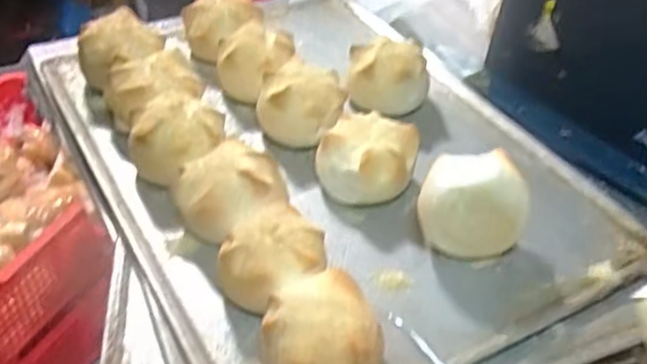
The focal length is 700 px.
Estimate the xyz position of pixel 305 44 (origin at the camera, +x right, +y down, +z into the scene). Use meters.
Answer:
(-0.018, -0.137, 0.694)

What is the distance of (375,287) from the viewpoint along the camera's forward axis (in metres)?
0.46

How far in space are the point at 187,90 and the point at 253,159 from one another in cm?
11.7

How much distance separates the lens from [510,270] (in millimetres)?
480

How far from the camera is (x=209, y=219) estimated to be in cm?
46.2

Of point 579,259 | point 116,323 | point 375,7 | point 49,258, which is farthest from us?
point 49,258

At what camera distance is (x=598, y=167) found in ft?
1.84

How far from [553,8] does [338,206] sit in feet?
0.82

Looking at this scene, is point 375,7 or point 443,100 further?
point 375,7

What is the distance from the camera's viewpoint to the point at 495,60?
0.64m

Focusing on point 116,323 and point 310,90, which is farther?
point 310,90

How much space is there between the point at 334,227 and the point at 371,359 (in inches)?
5.40

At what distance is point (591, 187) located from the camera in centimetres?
53.9

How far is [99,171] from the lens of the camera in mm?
523

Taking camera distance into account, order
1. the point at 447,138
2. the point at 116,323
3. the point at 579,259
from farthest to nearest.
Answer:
the point at 447,138 > the point at 579,259 > the point at 116,323

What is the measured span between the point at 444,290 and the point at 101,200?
254mm

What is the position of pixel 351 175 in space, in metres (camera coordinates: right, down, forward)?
(0.020, -0.005, 0.496)

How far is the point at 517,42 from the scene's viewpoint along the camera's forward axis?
0.61 metres

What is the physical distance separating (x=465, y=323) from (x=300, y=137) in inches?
7.87

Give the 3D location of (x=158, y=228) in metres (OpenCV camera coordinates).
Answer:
(-0.119, 0.033, 0.500)

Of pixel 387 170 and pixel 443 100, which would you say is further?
pixel 443 100

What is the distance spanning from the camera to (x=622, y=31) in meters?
0.55

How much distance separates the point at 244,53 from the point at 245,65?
11 mm
